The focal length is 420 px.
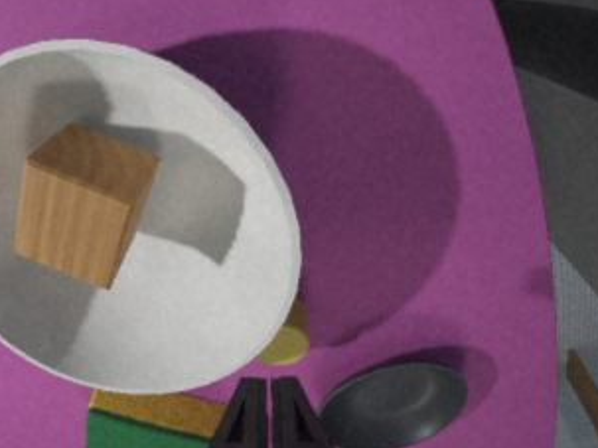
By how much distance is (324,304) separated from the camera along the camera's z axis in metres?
0.228

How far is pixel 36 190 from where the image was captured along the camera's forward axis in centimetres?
12.9

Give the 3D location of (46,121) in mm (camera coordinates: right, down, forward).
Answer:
(-106, -44, 153)

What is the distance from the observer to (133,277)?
0.201m

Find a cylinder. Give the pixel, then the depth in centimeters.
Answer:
(289, 338), 20.5 centimeters

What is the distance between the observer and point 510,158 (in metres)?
0.190

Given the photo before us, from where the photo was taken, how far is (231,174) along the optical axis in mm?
169

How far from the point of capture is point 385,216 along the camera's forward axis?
202 millimetres

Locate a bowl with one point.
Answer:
(184, 249)

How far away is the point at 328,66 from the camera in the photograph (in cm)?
16.4

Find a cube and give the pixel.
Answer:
[83,204]

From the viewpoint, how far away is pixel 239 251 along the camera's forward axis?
0.602 ft

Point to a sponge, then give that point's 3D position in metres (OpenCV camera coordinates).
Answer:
[152,429], at (-0.089, 0.127, 0.228)

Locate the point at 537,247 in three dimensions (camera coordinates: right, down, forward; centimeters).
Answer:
(13.9, 1.3, 21.9)
